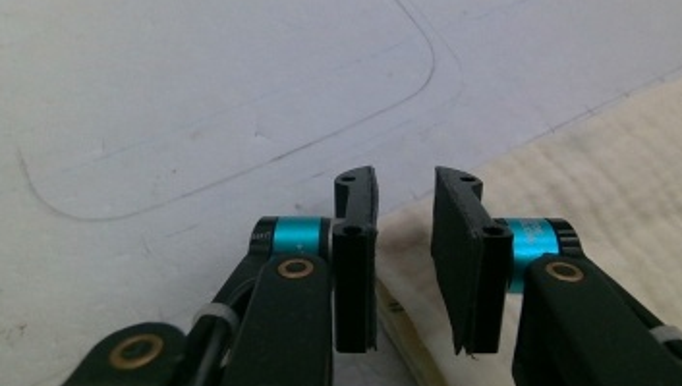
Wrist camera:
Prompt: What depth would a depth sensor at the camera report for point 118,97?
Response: 14.4 cm.

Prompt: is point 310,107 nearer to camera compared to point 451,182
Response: No.

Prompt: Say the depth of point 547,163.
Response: 13.8 cm.

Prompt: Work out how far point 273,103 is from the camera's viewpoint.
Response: 14.5 cm.

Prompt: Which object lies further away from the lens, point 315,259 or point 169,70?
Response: Point 169,70.

